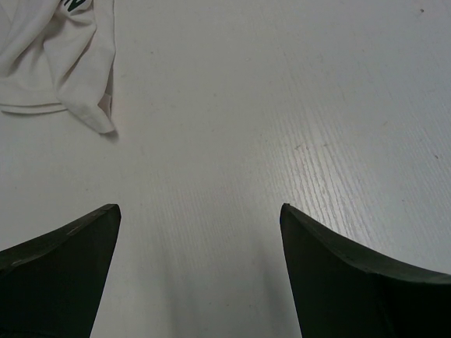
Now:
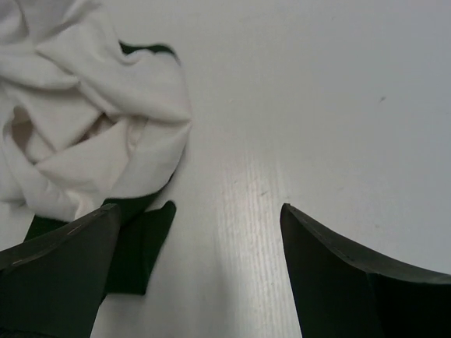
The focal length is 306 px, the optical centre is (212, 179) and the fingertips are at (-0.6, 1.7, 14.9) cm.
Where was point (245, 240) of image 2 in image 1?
[286, 197]
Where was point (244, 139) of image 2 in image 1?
[269, 95]
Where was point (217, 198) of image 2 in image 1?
[250, 160]
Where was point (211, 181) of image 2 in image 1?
[241, 145]
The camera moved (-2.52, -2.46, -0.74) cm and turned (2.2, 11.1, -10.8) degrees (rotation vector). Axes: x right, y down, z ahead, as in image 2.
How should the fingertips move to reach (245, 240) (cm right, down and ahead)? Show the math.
Match in image 1: (286, 197)
Lens distortion: small
Corrected for the turn = (286, 197) rotated by (-2.2, -11.1, 10.8) degrees = (220, 216)
Parallax in x = 220 − 245 = -25 px
Pixels from centre = 220 − 212 = 8 px
Depth = (focal length × move right − pixels from centre × move ahead) / parallax = (306 × (-2.52) − 8 × (-0.74)) / (-25) = (-771.12 − (-5.92)) / (-25) = -765.2 / (-25) = 30.6 cm
Right of the camera = (x − centre x) × depth / focal length = (245 − 212) × 30.6 / 306 = 3.3 cm
Down from the camera = (y − centre y) × depth / focal length = (240 − 179) × 30.6 / 306 = 6.1 cm
From the fingertips = (right, down, depth) − fingertips = (3.3, 6.1, 30.6) − (-0.6, 1.7, 14.9) = (3.9, 4.4, 15.7) cm
Between the fingers? no
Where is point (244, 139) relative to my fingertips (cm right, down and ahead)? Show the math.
Match in image 1: (269, 95)
Lens distortion: small
Corrected for the turn = (269, 95) rotated by (-2.2, -11.1, 10.8) degrees = (222, 115)
Parallax in y = 115 − 139 = -24 px
Pixels from centre = 115 − 179 = -64 px
Depth = (focal length × move down − pixels from centre × move ahead) / parallax = (306 × (-2.46) − (-64) × (-0.74)) / (-24) = (-752.76 − 47.36) / (-24) = -800.12 / (-24) = 33.3 cm
Right of the camera = (x − centre x) × depth / focal length = (244 − 212) × 33.3 / 306 = 3.5 cm
Down from the camera = (y − centre y) × depth / focal length = (139 − 179) × 33.3 / 306 = -4.4 cm
From the fingertips = (right, down, depth) − fingertips = (3.5, -4.4, 33.3) − (-0.6, 1.7, 14.9) = (4.1, -6.1, 18.4) cm
Between the fingers? no
